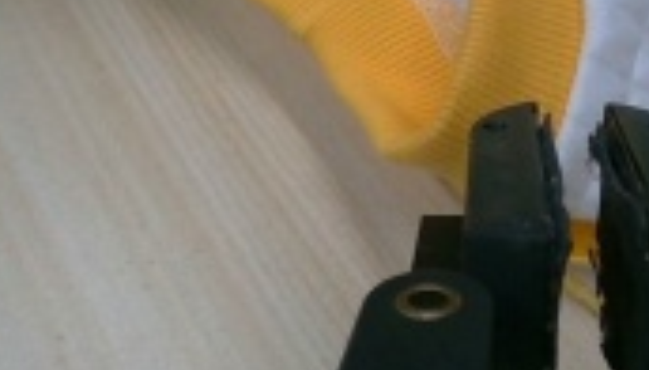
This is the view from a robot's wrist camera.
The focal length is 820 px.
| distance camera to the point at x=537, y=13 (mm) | 137 |
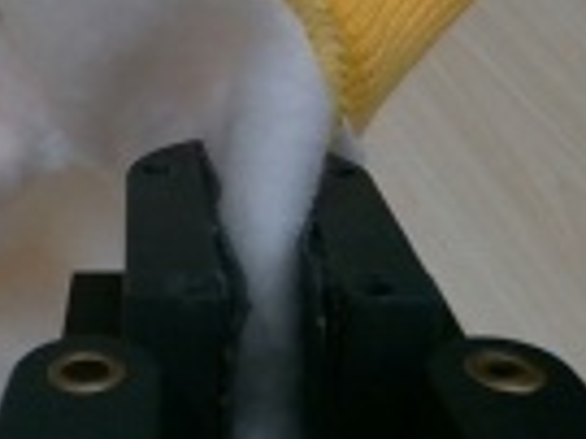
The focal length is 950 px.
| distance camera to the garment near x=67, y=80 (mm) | 96 |
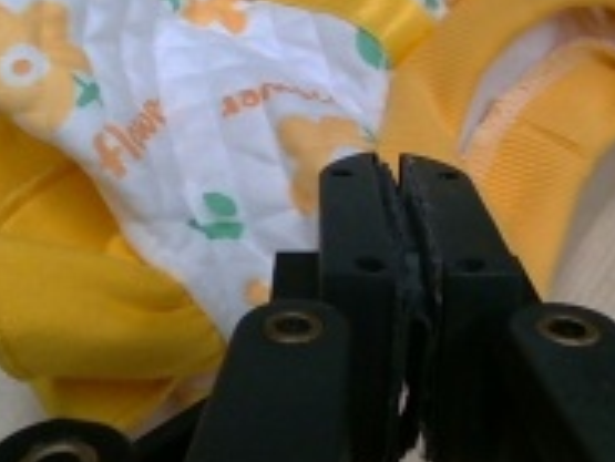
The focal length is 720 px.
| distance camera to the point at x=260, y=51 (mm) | 177 |
